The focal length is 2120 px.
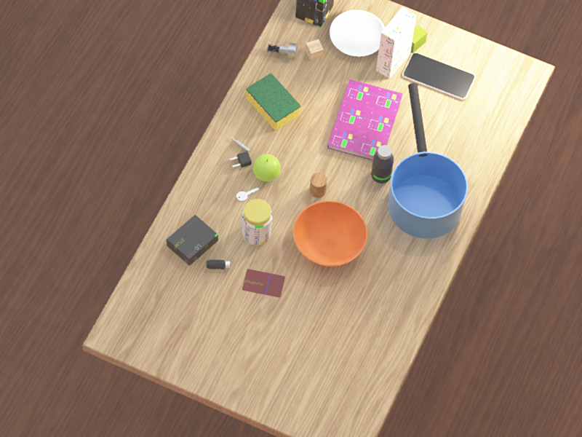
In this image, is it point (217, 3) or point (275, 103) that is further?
point (217, 3)

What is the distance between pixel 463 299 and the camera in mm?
5516

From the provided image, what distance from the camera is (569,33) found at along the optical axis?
5.95 m

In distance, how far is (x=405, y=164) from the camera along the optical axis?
15.475ft

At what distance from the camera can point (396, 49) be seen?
4.83 m

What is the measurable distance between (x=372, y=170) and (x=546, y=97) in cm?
121.8

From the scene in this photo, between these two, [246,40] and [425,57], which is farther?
[246,40]

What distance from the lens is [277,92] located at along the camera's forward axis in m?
4.84

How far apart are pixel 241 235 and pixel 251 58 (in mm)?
474

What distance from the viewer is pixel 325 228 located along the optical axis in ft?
15.44

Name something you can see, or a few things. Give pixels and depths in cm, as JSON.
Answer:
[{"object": "box", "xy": [192, 239], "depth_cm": 464.8}, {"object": "sponge", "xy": [273, 101], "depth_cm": 482.4}]

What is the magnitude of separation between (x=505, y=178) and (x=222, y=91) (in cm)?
80.6

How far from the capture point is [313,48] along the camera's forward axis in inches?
193.31

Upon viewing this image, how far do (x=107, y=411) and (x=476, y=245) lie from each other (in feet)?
3.52

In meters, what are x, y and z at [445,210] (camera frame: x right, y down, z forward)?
(0.345, -0.017, 4.741)

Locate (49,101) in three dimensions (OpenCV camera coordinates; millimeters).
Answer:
(-654, -317, 5765)

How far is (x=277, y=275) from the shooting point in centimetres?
464.6

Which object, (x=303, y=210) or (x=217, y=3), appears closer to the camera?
(x=303, y=210)
